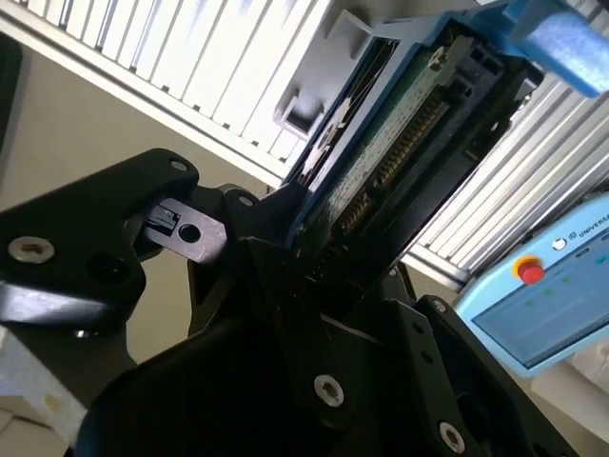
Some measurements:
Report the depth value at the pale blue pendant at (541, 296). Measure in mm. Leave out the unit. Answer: 533
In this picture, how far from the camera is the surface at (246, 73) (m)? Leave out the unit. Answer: 0.430
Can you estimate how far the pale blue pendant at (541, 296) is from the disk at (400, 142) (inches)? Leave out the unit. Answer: 21.8
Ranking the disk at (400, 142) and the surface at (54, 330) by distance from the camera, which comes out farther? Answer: disk at (400, 142)
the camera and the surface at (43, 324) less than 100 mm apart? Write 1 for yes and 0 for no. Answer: 1
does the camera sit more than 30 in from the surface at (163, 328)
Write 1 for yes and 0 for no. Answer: 1
